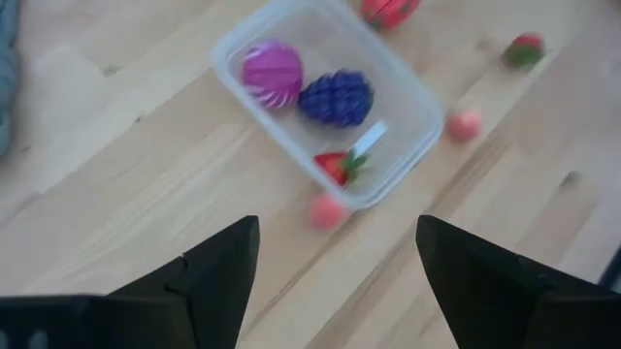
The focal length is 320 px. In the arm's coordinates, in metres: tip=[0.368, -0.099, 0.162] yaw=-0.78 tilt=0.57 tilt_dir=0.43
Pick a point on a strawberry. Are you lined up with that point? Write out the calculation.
Strawberry: pixel (339, 166)
Going straight down, the gripper lands at: (282, 234)
Offset right in the image ~ 0.041 m
Offset up in the image ~ 0.055 m
Image right, in the arm's axes = (cos(yaw), sin(yaw)) = (cos(-0.78), sin(-0.78)) = (0.711, -0.703)
Image up, in the arm's axes = (-sin(yaw), cos(yaw)) = (0.703, 0.711)
Move = offset right * image right + offset up * image up = 0.041 * (0.711, -0.703) + 0.055 * (0.703, 0.711) = (0.068, 0.010) m
New position = tip + move = (0.368, -0.099) + (0.068, 0.010) = (0.436, -0.089) m
Distance to move = sqrt(0.068**2 + 0.010**2) = 0.069 m
Lined up (within 0.02 m)? 0.069 >= 0.02, so no
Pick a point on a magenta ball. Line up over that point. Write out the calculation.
Magenta ball: pixel (270, 72)
Going straight down, the gripper lands at: (282, 234)
Offset right in the image ~ -0.017 m
Offset up in the image ~ 0.125 m
Image right, in the arm's axes = (cos(yaw), sin(yaw)) = (cos(-0.78), sin(-0.78)) = (0.711, -0.703)
Image up, in the arm's axes = (-sin(yaw), cos(yaw)) = (0.703, 0.711)
Move = offset right * image right + offset up * image up = -0.017 * (0.711, -0.703) + 0.125 * (0.703, 0.711) = (0.076, 0.101) m
New position = tip + move = (0.368, -0.099) + (0.076, 0.101) = (0.444, 0.002) m
Distance to move = sqrt(0.076**2 + 0.101**2) = 0.126 m
Lined up already (within 0.02 m)? 0.126 >= 0.02, so no
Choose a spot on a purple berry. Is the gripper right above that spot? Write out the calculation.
Purple berry: pixel (336, 99)
Going straight down, the gripper lands at: (282, 234)
Offset right in the image ~ 0.037 m
Offset up in the image ~ 0.108 m
Image right, in the arm's axes = (cos(yaw), sin(yaw)) = (cos(-0.78), sin(-0.78)) = (0.711, -0.703)
Image up, in the arm's axes = (-sin(yaw), cos(yaw)) = (0.703, 0.711)
Move = offset right * image right + offset up * image up = 0.037 * (0.711, -0.703) + 0.108 * (0.703, 0.711) = (0.102, 0.051) m
New position = tip + move = (0.368, -0.099) + (0.102, 0.051) = (0.470, -0.048) m
Distance to move = sqrt(0.102**2 + 0.051**2) = 0.114 m
Lined up (within 0.02 m)? 0.114 >= 0.02, so no
